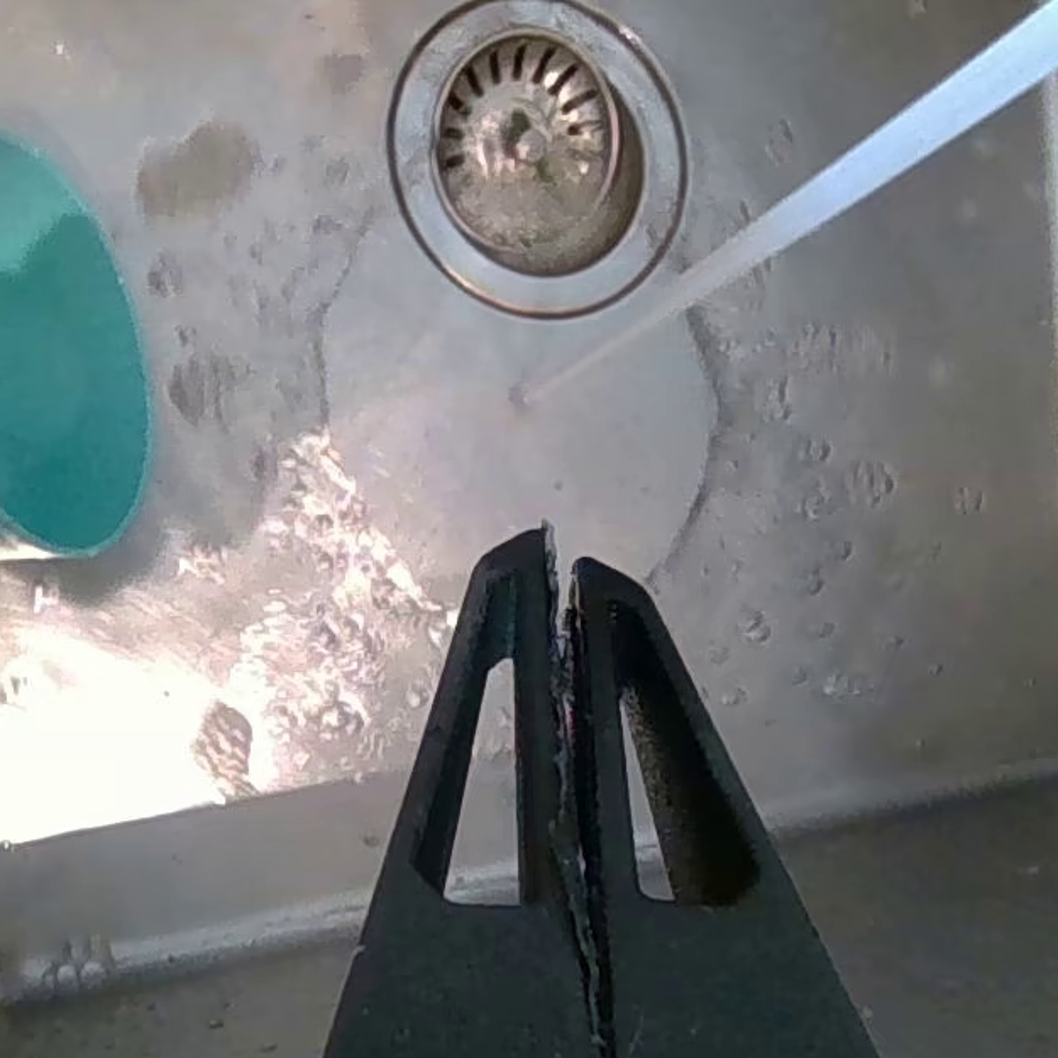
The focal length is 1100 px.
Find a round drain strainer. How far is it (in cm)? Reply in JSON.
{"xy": [535, 156], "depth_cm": 34.0}
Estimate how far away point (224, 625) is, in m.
0.32
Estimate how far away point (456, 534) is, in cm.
34.3
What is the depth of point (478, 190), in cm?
33.8
